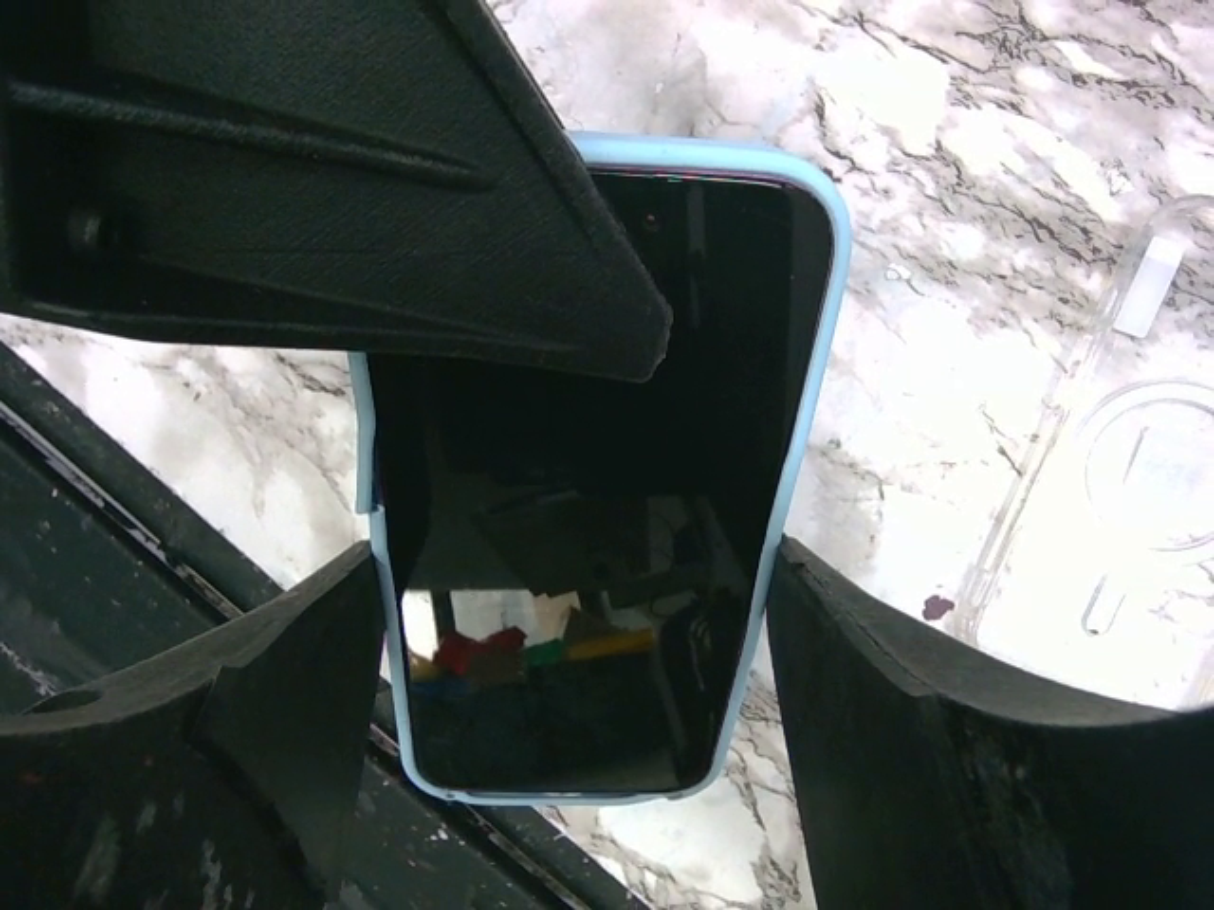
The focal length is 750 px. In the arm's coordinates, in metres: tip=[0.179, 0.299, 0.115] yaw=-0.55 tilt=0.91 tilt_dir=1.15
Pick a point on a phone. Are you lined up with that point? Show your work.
Phone: pixel (575, 529)
Where the gripper would land, going straight down: (583, 557)
Gap right in the image ≈ 0.002 m
Gap up in the image ≈ 0.006 m
Image right, in the arm's axes = (cos(yaw), sin(yaw)) = (cos(-0.55), sin(-0.55)) = (0.853, -0.523)
Image up, in the arm's axes = (-sin(yaw), cos(yaw)) = (0.523, 0.853)
Move = gap right × image right + gap up × image up = 0.002 × (0.853, -0.523) + 0.006 × (0.523, 0.853) = (0.005, 0.004) m
Goal = tip + move = (0.179, 0.299) + (0.005, 0.004) = (0.184, 0.303) m
Distance to move = √(0.005² + 0.004²) = 0.006 m
Lined up (within 0.02 m)? 0.006 < 0.02, so yes
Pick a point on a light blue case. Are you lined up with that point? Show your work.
Light blue case: pixel (638, 152)
Where the gripper would land, going straight down: (583, 557)
Gap right in the image ≈ 0.018 m
Gap up in the image ≈ 0.060 m
Image right, in the arm's axes = (cos(yaw), sin(yaw)) = (cos(-0.55), sin(-0.55)) = (0.853, -0.523)
Image up, in the arm's axes = (-sin(yaw), cos(yaw)) = (0.523, 0.853)
Move = gap right × image right + gap up × image up = 0.018 × (0.853, -0.523) + 0.060 × (0.523, 0.853) = (0.047, 0.042) m
Goal = tip + move = (0.179, 0.299) + (0.047, 0.042) = (0.226, 0.341) m
Distance to move = √(0.047² + 0.042²) = 0.063 m
Lined up (within 0.02 m)? 0.063 ≥ 0.02, so no
